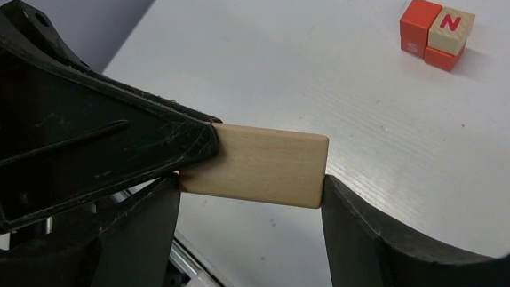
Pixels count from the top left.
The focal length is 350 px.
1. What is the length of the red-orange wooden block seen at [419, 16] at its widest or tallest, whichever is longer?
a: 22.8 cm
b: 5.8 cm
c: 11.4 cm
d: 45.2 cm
b
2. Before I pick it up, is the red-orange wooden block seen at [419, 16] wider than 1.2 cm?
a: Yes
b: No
a
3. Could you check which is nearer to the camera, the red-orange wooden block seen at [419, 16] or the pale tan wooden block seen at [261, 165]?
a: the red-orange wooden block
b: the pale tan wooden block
b
